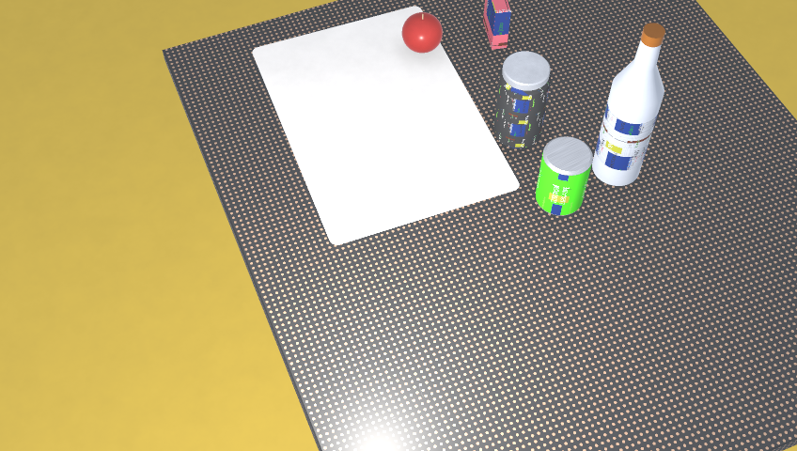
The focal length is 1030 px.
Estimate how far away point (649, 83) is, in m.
1.459
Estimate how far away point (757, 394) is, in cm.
142.3
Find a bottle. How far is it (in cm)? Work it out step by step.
Position in the image: (631, 113)
Endpoints: (608, 97), (658, 110)
Apparent span = sqrt((658 - 608)^2 + (110 - 97)^2) = 52 px
Real span ≈ 7.4 cm
Distance = focal length * real span / apparent span = 1030 * 7.4 / 52 = 146.6 cm
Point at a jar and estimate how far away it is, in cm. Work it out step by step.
Position in the image: (522, 100)
Endpoints: (516, 148), (528, 52)
Apparent span = sqrt((528 - 516)^2 + (148 - 52)^2) = 97 px
Real span ≈ 16.1 cm
Distance = focal length * real span / apparent span = 1030 * 16.1 / 97 = 171.0 cm
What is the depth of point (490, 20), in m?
1.782
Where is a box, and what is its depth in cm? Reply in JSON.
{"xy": [497, 23], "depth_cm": 175.1}
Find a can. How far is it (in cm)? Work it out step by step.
Position in the image: (563, 175)
Endpoints: (556, 215), (571, 137)
Apparent span = sqrt((571 - 556)^2 + (215 - 137)^2) = 79 px
Real span ≈ 12.4 cm
Distance = focal length * real span / apparent span = 1030 * 12.4 / 79 = 161.7 cm
